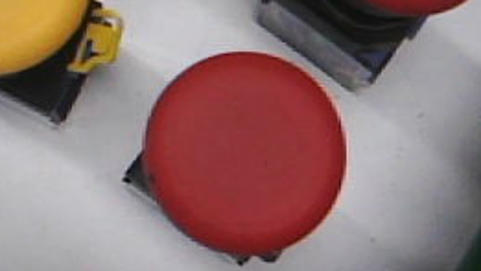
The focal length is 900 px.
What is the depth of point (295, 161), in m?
0.167
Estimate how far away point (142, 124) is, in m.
0.239
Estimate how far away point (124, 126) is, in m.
0.238
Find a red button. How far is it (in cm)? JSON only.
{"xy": [244, 139], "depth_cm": 16.6}
